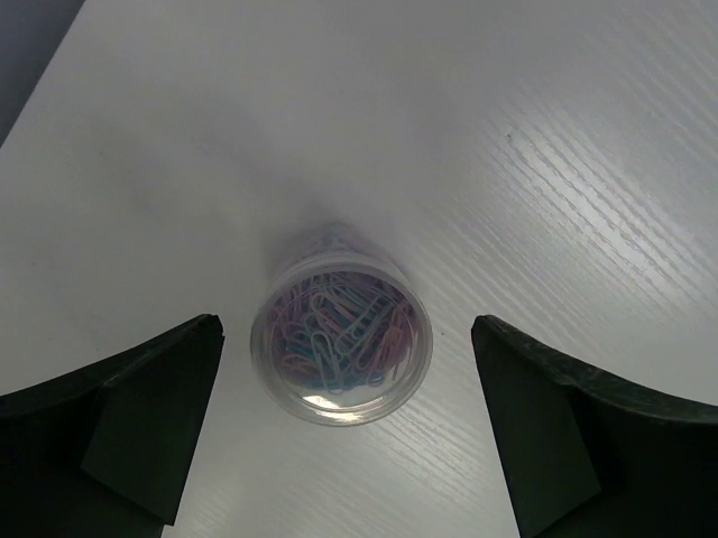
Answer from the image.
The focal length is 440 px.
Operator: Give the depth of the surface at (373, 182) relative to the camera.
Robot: 0.184 meters
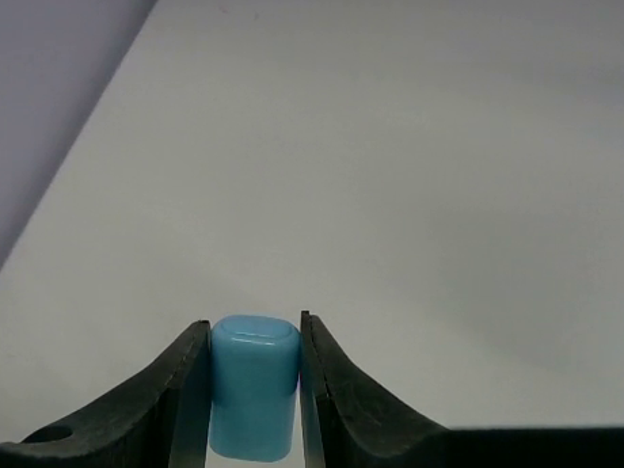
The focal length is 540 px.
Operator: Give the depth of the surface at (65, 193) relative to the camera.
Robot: 0.590 meters
